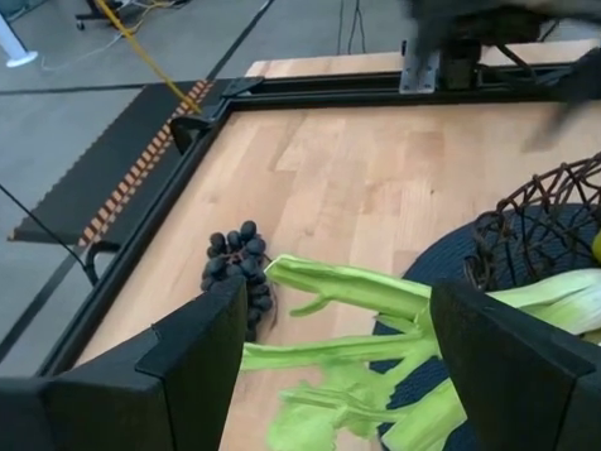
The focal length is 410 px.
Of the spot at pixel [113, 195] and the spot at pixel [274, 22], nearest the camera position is the spot at pixel [113, 195].
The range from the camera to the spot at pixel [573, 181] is 30.9 cm.
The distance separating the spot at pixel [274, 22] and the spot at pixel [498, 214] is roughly 345.1 cm.
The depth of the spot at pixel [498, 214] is 29.0 cm.
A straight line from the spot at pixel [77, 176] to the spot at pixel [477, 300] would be 256.5 cm long.
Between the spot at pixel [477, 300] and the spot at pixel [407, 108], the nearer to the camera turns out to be the spot at pixel [477, 300].
